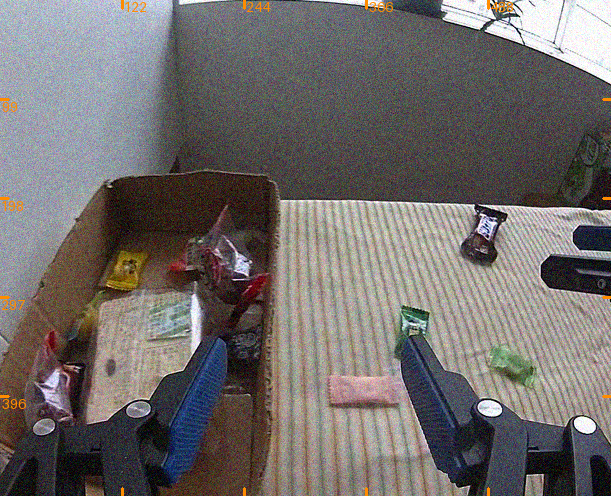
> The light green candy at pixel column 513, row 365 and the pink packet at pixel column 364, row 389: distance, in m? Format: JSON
{"estimate_m": 0.130}
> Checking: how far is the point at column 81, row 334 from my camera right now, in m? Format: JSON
{"estimate_m": 0.211}
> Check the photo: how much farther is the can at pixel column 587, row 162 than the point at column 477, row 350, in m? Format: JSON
{"estimate_m": 0.501}
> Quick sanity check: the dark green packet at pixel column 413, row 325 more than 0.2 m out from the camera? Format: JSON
{"estimate": true}
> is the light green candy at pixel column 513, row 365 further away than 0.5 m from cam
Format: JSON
{"estimate": false}
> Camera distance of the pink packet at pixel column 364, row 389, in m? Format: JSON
{"estimate_m": 0.223}
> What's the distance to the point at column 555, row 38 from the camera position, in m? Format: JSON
{"estimate_m": 1.173}
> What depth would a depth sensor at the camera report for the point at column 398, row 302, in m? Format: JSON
{"estimate_m": 0.283}
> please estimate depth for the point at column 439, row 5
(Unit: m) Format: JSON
{"estimate_m": 0.572}
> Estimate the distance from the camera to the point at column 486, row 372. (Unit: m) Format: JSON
{"estimate_m": 0.235}
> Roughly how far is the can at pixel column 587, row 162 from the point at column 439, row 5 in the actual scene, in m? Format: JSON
{"estimate_m": 0.641}
